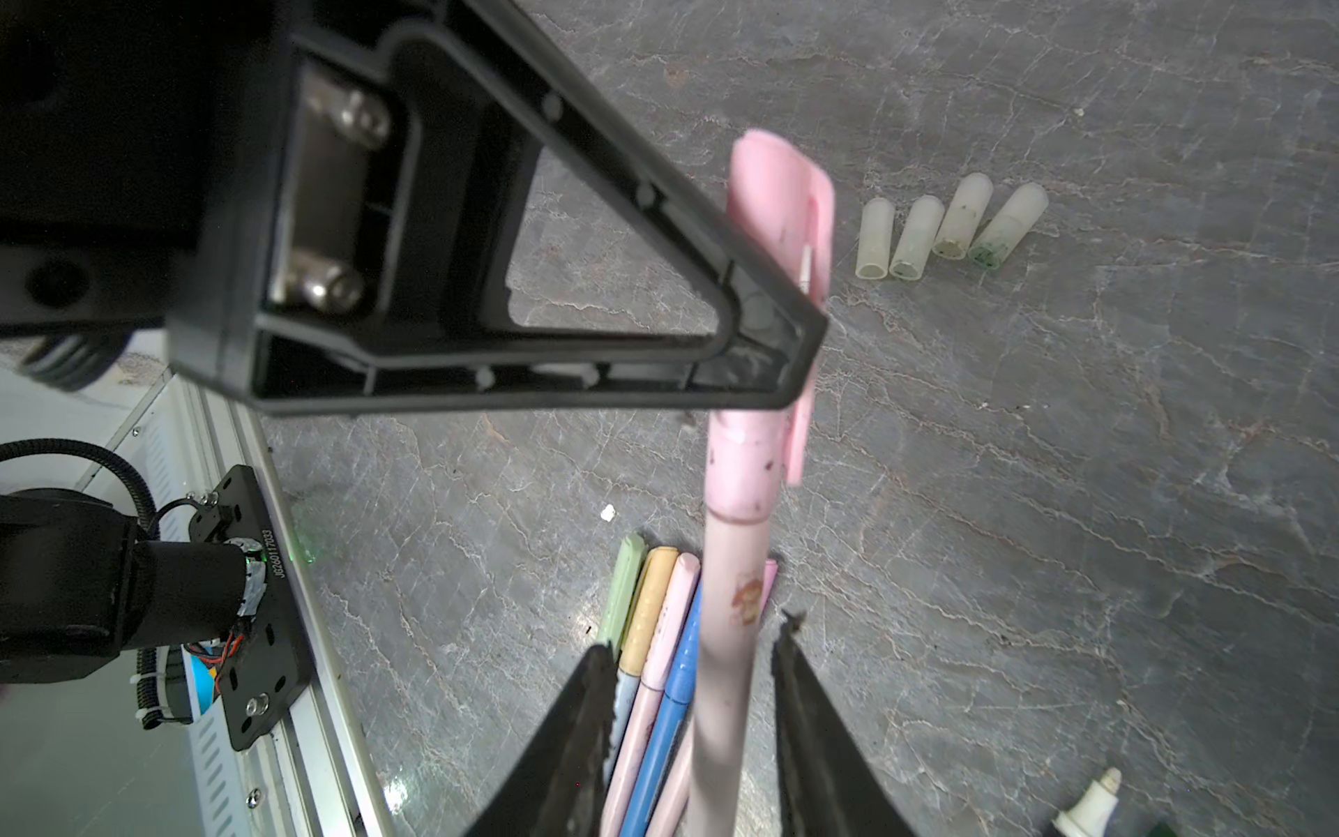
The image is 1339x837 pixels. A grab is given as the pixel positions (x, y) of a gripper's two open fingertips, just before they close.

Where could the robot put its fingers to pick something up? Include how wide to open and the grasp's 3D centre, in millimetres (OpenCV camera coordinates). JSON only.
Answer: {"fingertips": [[935, 181], [953, 290]], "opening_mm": 59, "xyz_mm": [127, -78, 235]}

